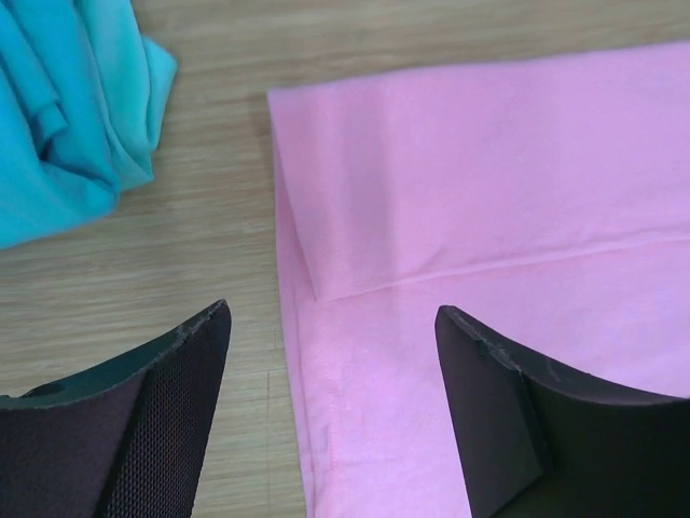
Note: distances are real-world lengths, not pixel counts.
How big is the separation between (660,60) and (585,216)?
0.094 m

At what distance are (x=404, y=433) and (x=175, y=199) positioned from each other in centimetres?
19.0

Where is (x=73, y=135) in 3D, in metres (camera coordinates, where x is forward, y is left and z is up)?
(0.186, 0.121, 0.056)

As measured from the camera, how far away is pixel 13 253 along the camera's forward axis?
23.6 cm

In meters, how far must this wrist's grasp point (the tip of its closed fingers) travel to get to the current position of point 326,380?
0.110

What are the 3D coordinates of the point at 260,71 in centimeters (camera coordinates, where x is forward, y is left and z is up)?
(22.9, 4.7, 10.3)

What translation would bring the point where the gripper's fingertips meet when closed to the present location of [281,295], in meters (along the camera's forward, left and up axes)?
(0.092, 0.033, -0.001)

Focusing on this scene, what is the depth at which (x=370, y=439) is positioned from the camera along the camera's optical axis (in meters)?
0.251

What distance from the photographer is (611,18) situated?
0.231m

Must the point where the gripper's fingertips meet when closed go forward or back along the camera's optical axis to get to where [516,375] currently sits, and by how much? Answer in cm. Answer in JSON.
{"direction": "back", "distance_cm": 6.4}

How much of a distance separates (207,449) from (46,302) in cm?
12.5

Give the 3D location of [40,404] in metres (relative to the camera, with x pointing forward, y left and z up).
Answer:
(0.064, 0.047, -0.022)

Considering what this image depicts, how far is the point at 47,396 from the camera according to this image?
71mm

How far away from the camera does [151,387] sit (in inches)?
3.38

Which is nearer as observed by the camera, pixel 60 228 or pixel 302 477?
pixel 60 228

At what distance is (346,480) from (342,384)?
0.060m

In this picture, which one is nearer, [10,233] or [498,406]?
[498,406]

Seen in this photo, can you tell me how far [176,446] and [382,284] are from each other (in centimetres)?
15.9

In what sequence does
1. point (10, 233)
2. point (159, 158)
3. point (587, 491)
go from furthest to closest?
point (159, 158), point (10, 233), point (587, 491)

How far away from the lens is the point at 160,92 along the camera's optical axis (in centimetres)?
22.0

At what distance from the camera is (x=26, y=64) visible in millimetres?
171

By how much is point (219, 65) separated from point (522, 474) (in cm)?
23.2

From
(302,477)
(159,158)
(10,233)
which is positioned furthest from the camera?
(302,477)

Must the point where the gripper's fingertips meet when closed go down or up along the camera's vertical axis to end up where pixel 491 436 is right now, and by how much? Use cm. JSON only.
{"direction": "down", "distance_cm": 2.3}

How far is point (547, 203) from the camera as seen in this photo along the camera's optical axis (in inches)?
9.45

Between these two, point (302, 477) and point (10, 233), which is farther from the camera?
point (302, 477)

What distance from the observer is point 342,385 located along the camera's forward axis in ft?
0.812
